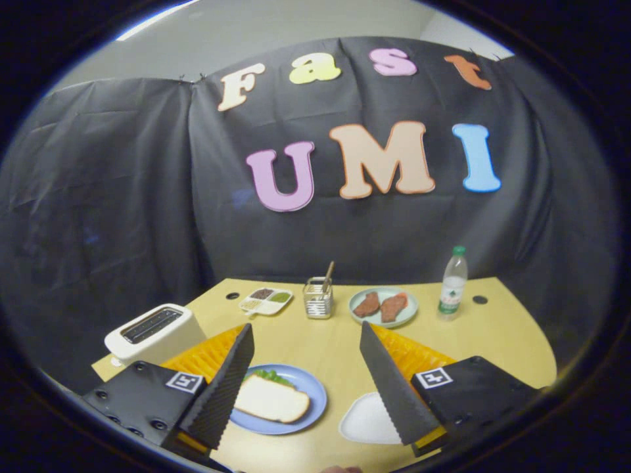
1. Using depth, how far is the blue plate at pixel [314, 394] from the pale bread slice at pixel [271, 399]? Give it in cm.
8.0 centimeters
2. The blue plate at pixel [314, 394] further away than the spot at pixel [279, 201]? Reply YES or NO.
NO
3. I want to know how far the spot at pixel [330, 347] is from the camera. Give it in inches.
17.8 inches
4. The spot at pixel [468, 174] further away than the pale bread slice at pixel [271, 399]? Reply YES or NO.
YES
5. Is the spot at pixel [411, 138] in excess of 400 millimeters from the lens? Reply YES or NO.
YES
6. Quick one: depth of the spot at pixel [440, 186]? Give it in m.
0.637 meters
